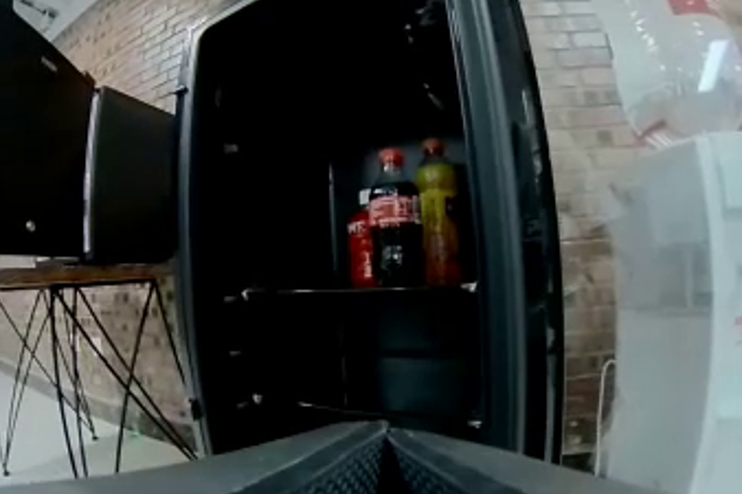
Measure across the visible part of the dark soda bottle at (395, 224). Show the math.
True size ≈ 16.0 cm
Edges: (388, 148), (401, 283)
Size in the image = √((401 - 388)² + (283 - 148)²) = 136 px
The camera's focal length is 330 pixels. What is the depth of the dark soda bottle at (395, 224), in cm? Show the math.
Distance = focal length · true size / size in the image = 330 · 16.0 / 136 = 38.8 cm
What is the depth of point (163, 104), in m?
1.06
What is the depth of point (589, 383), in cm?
80.0
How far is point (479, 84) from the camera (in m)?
0.17
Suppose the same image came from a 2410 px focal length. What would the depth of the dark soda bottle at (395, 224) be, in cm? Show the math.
Distance = focal length · true size / size in the image = 2410 · 16.0 / 136 = 283.5 cm
